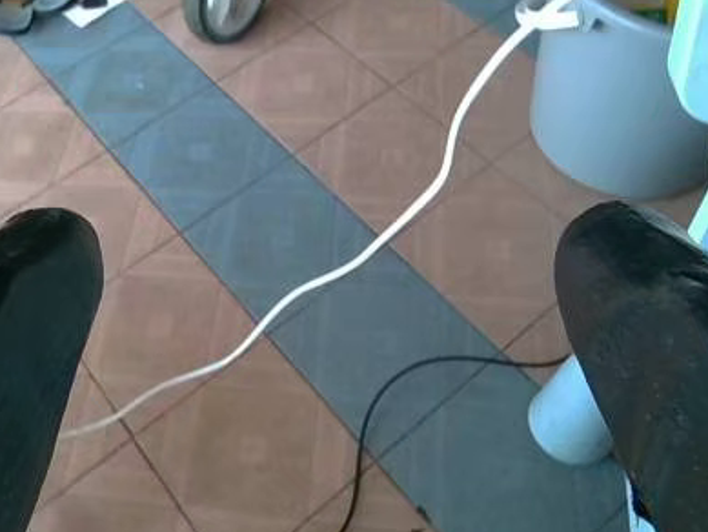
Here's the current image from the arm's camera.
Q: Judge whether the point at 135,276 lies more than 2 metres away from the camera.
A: no
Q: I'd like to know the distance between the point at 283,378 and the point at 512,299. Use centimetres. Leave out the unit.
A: 28.8
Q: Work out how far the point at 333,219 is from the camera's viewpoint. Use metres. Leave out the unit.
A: 0.970
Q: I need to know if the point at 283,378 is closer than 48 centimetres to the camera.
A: no
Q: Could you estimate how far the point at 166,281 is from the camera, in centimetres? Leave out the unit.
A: 93.3
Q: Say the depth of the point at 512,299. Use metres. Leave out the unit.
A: 0.915
